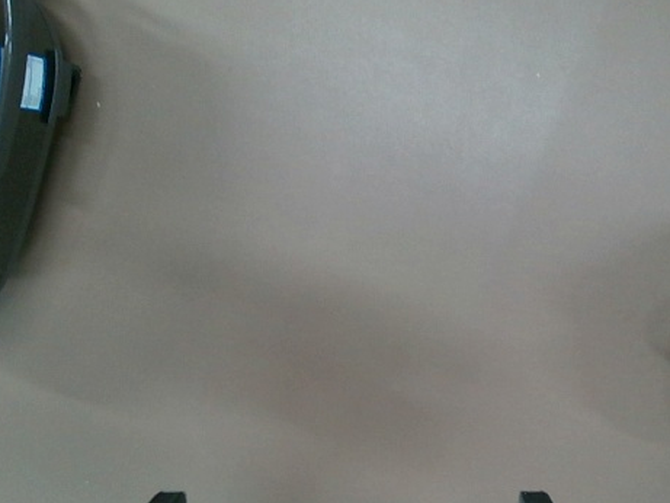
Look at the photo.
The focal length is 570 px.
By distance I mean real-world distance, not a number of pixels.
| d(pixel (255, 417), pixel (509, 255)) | 13.1 in |
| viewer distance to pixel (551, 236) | 22.6 in |
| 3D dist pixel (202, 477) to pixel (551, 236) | 18.8 in |
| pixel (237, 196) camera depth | 23.7 in |
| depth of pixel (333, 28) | 22.4 in |
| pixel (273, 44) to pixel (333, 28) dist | 2.4 in |
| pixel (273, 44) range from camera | 22.7 in |
